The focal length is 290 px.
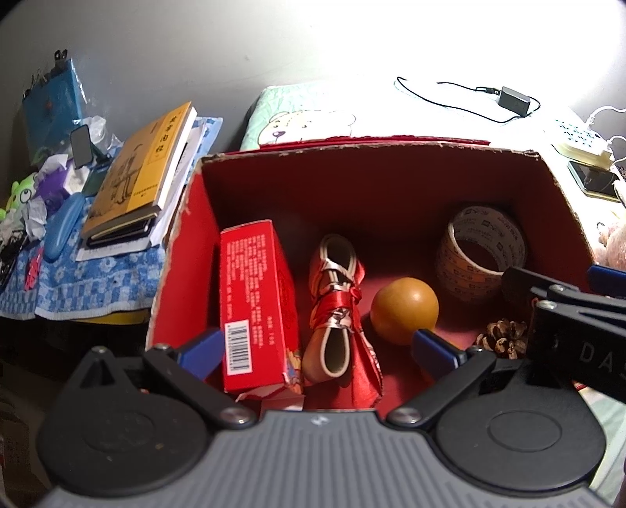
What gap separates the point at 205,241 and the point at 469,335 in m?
0.245

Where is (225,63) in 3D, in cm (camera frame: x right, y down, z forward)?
(-19.6, -39.5, 46.4)

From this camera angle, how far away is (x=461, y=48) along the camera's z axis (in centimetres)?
42.5

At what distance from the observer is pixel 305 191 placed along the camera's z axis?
23.7cm

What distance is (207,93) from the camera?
0.518m

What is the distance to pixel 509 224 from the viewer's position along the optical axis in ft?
0.792

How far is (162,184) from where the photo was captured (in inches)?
13.55

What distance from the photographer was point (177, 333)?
0.161m

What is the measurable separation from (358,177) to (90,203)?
0.519 meters

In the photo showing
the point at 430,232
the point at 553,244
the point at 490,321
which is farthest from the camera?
the point at 430,232

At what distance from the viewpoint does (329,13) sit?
0.388 metres

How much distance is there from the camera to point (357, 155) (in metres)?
0.207

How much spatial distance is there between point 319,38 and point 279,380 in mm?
563

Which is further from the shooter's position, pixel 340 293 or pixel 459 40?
pixel 459 40

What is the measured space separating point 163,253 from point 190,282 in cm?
18.3

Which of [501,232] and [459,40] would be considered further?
[459,40]

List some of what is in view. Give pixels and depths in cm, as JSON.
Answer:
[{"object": "red carton", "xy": [254, 305], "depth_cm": 19.0}, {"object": "open red cardboard box", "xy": [184, 250], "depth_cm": 18.0}, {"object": "pine cone", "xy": [505, 338], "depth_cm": 20.3}, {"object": "tan gourd", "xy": [405, 311], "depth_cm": 20.8}]

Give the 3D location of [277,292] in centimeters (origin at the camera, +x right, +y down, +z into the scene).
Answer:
(-3.1, 2.2, 19.3)
